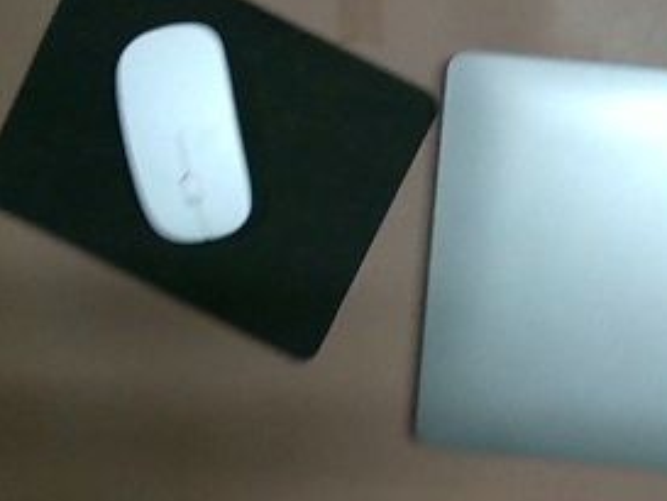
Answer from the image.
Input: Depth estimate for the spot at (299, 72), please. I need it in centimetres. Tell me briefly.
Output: 50.8 cm, roughly.
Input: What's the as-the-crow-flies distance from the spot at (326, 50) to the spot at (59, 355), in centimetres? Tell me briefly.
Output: That's roughly 22.2 cm.
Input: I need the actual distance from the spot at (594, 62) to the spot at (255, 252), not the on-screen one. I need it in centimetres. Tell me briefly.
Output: Just about 20.7 cm.
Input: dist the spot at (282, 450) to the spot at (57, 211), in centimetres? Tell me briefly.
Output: Looks like 17.8 cm.
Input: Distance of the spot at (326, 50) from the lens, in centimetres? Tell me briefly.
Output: The spot at (326, 50) sits about 50.5 cm away.
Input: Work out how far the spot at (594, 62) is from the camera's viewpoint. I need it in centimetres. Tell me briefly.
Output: Somewhere near 48.2 cm.
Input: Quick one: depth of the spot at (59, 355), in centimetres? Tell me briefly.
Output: Looks like 54.6 cm.
